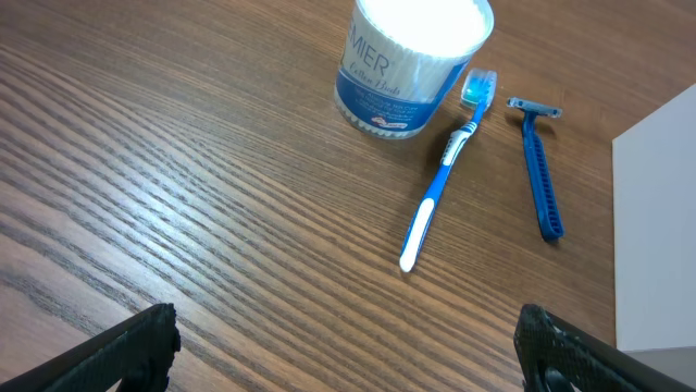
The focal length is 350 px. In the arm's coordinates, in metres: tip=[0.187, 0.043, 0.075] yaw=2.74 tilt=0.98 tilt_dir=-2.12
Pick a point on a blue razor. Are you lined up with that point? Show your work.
Blue razor: pixel (535, 109)
Spot straight below the gripper: (306, 352)
Error right in the image ≈ 0.165 m
Error up in the image ≈ 0.174 m
Image right, in the arm's axes = (cos(yaw), sin(yaw)) = (cos(2.74), sin(2.74)) = (-0.920, 0.391)
Image up, in the arm's axes = (-sin(yaw), cos(yaw)) = (-0.391, -0.920)
Move = error right · image right + error up · image up = 0.165 · (-0.920, 0.391) + 0.174 · (-0.391, -0.920) = (-0.220, -0.096) m
New position = tip + move = (0.187, 0.043) + (-0.220, -0.096) = (-0.033, -0.053) m
Length of the move = √((-0.220)² + (-0.096)²) = 0.240 m
Lined up (within 0.02 m)? 0.240 ≥ 0.02, so no
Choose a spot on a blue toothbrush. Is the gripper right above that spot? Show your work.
Blue toothbrush: pixel (480, 83)
Spot straight below the gripper: (306, 352)
Error right in the image ≈ 0.126 m
Error up in the image ≈ 0.199 m
Image right, in the arm's axes = (cos(yaw), sin(yaw)) = (cos(2.74), sin(2.74)) = (-0.920, 0.391)
Image up, in the arm's axes = (-sin(yaw), cos(yaw)) = (-0.391, -0.920)
Move = error right · image right + error up · image up = 0.126 · (-0.920, 0.391) + 0.199 · (-0.391, -0.920) = (-0.194, -0.134) m
New position = tip + move = (0.187, 0.043) + (-0.194, -0.134) = (-0.007, -0.091) m
Length of the move = √((-0.194)² + (-0.134)²) = 0.236 m
Lined up (within 0.02 m)? 0.236 ≥ 0.02, so no
